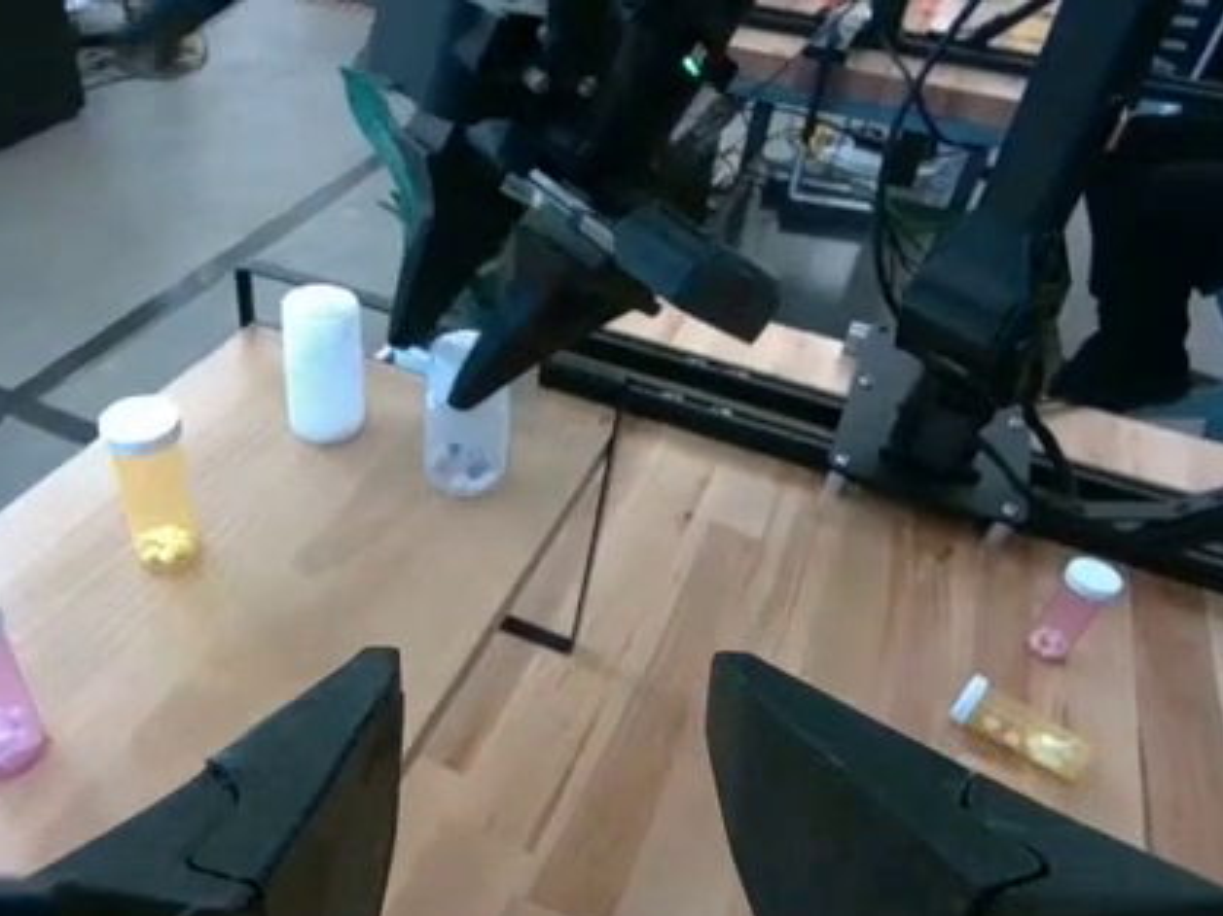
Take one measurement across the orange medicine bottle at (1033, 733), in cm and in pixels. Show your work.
Physical span ≈ 7.0 cm
Edges: (962, 695), (1088, 763)
Span in pixels = √((1088 - 962)² + (763 - 695)²) = 143 px
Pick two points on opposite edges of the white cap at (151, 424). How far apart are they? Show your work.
Physical span ≈ 2.8 cm
Edges: (97, 424), (182, 424)
Span in pixels = 182 - 97 = 85 px
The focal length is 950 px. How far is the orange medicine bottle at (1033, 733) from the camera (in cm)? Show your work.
Depth = focal length · physical span / span in pixels = 950 · 7.0 / 143 = 46.5 cm
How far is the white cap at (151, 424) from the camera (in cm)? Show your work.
Depth = focal length · physical span / span in pixels = 950 · 2.8 / 85 = 31.3 cm
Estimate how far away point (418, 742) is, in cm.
30.7
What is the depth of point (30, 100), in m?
3.116
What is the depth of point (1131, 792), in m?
0.474
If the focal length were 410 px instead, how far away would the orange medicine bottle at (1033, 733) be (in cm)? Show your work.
Depth = focal length · physical span / span in pixels = 410 · 7.0 / 143 = 20.1 cm
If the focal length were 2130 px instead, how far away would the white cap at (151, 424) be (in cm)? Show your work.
Depth = focal length · physical span / span in pixels = 2130 · 2.8 / 85 = 70.2 cm
